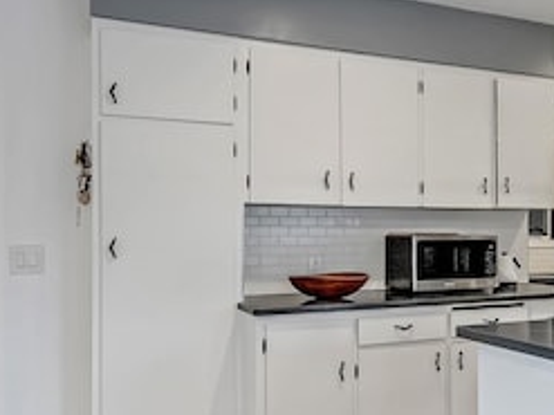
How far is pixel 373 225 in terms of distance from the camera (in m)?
3.95

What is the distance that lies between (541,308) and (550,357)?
210 cm

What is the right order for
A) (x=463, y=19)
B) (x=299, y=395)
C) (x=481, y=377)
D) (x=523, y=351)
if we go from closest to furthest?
(x=523, y=351), (x=481, y=377), (x=299, y=395), (x=463, y=19)

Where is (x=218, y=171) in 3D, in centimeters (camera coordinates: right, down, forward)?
(-23, -16, 340)

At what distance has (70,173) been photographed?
3.58 meters

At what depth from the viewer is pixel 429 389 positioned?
11.1 feet

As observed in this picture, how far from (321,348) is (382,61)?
1.46 metres

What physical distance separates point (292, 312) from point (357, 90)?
45.9 inches

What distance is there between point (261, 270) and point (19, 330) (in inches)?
41.7

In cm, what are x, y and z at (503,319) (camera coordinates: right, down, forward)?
(109, 55, 343)

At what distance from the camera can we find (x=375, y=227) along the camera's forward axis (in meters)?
3.95

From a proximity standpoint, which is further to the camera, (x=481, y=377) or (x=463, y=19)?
(x=463, y=19)

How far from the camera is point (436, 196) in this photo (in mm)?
3749

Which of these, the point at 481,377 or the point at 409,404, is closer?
the point at 481,377

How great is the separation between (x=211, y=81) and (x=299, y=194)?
2.07 ft

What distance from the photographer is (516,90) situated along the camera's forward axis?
3.89 metres

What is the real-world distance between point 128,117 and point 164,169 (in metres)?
0.25

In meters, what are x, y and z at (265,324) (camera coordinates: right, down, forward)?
(-0.03, 0.49, 3.16)

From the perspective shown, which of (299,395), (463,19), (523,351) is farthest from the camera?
(463,19)

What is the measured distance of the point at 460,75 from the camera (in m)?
3.80

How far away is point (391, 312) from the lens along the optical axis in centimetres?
331

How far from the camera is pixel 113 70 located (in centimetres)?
329

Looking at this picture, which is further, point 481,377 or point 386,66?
point 386,66
